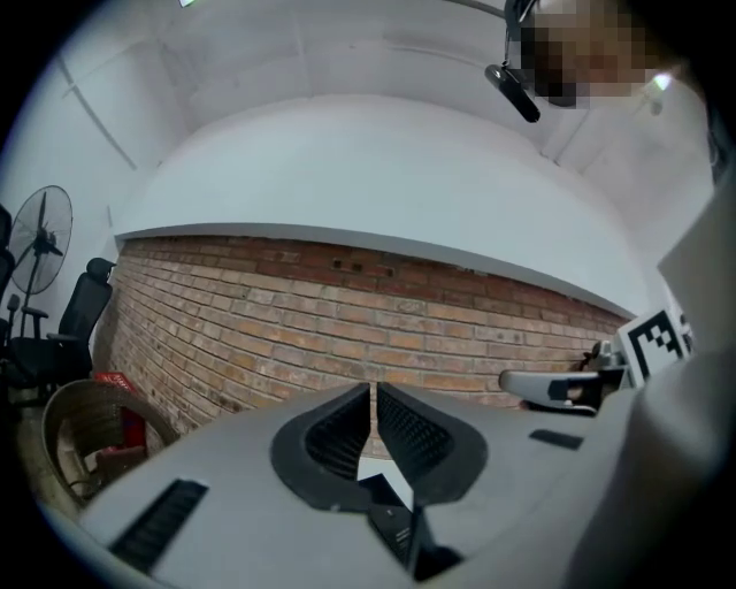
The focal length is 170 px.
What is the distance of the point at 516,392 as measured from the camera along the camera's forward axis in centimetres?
14.8

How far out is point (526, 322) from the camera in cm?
55.8

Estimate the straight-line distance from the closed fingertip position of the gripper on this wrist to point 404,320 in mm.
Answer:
465

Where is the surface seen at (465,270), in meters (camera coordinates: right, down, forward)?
(0.370, -0.094, 0.622)

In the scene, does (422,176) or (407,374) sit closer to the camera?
(407,374)

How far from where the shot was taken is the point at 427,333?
0.550 m

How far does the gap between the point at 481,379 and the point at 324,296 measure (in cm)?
61.0

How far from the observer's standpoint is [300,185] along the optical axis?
57.5 centimetres

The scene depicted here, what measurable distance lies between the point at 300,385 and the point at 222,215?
0.717 m

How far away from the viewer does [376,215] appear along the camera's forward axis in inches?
20.73

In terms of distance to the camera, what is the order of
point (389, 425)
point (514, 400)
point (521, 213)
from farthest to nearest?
1. point (521, 213)
2. point (514, 400)
3. point (389, 425)

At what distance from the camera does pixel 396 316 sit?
56.6cm

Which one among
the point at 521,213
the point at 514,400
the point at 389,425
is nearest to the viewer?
the point at 389,425

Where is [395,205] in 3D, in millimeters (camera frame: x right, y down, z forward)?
(84, -303, 544)

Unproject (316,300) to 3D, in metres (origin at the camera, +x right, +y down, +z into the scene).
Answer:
(-0.183, 0.020, 0.579)

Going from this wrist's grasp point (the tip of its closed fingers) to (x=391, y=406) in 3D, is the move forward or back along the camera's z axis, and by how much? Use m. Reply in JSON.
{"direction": "back", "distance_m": 0.026}

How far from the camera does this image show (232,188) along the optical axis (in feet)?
1.937

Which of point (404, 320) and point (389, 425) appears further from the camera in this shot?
point (404, 320)

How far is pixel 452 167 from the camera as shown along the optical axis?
0.634 m

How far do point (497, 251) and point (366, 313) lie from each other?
19.37 inches

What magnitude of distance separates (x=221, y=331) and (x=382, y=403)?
0.723 m

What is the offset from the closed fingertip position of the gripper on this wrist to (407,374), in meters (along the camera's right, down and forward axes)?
(0.109, 0.195, 0.396)

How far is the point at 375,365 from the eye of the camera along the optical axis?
0.515 meters

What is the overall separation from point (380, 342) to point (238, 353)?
1.641 ft

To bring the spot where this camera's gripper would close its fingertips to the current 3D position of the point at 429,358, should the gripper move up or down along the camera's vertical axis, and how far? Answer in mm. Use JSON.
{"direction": "down", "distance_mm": 151}

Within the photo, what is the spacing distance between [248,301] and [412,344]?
60.5 centimetres

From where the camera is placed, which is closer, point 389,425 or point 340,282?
point 389,425
